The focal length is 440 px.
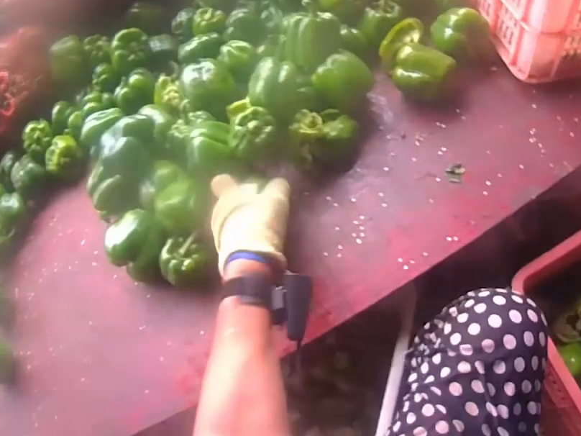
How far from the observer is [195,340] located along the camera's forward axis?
567 mm

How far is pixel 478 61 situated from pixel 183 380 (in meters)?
0.633

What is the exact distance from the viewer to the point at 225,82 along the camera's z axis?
675mm

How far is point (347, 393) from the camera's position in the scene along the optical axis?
2.572 feet

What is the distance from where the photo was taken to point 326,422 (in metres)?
0.746

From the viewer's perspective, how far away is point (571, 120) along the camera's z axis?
55.4 cm

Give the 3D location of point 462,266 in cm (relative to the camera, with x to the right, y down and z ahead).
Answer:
(27.2, 8.1, 66.8)

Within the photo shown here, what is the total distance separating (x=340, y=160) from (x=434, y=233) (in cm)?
16.8

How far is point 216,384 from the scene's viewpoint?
1.192ft

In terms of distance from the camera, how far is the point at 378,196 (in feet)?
1.936

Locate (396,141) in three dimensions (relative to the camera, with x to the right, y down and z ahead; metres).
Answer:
(0.153, -0.111, 0.622)

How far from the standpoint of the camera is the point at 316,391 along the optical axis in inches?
30.59

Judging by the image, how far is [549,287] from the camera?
0.661 metres

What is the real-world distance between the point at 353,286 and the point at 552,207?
532mm

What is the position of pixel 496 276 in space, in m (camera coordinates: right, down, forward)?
(0.379, 0.117, 0.758)
